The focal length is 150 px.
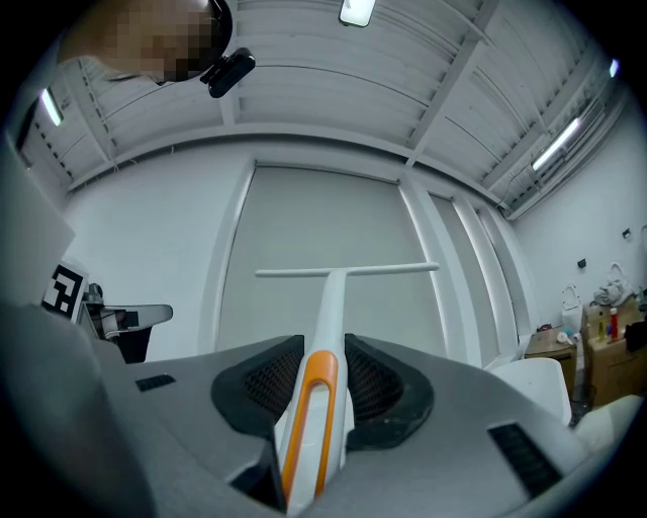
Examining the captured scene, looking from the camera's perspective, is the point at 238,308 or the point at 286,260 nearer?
the point at 238,308

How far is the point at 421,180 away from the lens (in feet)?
4.808

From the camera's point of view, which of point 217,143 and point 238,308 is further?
point 217,143

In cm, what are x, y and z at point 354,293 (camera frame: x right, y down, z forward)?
(17.9, 20.7, 90.6)

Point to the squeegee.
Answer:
(331,300)

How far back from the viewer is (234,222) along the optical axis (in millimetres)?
931

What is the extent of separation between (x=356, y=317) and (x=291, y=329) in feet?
1.217

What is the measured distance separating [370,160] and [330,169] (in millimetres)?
411

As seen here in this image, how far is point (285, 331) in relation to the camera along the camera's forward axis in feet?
2.430

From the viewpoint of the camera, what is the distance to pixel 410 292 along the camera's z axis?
99.5 centimetres

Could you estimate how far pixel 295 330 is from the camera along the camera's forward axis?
0.752m

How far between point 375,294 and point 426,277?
20.13 inches

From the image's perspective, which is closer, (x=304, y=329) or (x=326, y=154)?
(x=304, y=329)

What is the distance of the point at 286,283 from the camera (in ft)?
2.783

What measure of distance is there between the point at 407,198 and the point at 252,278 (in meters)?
1.565

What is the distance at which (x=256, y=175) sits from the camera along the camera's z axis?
1172 millimetres

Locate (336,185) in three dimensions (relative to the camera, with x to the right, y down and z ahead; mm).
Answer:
(102, -668, 1291)

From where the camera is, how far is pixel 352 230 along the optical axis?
3.631 feet
